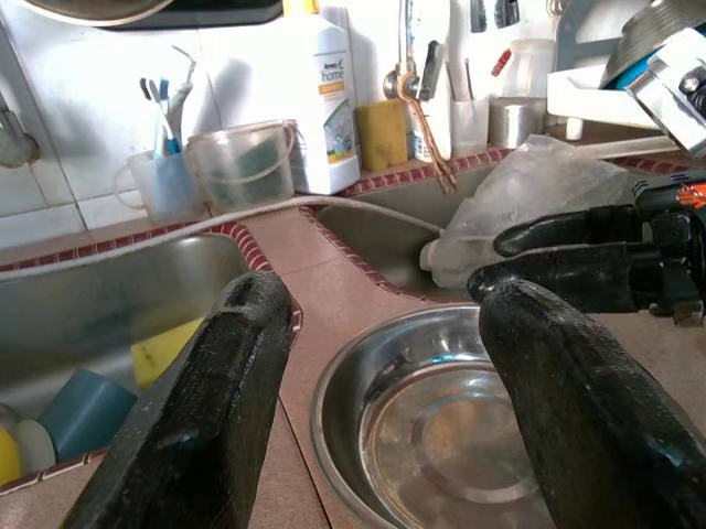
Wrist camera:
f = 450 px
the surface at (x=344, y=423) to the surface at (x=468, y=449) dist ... 0.057 m
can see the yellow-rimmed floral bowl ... no
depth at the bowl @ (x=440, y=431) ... 0.210 m
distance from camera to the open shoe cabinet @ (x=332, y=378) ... no open shoe cabinet in view
